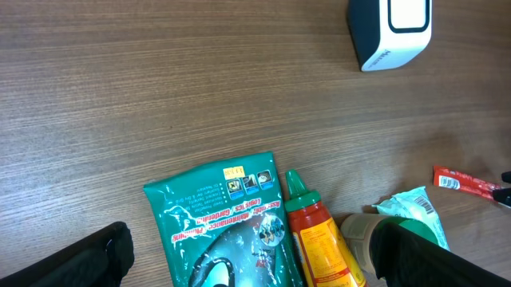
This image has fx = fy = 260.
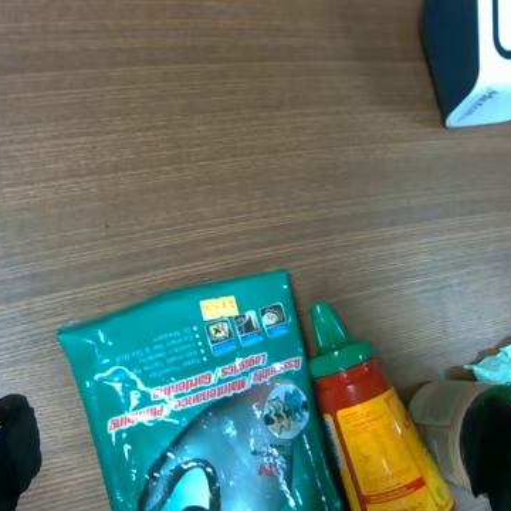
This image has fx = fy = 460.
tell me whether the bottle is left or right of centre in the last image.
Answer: right
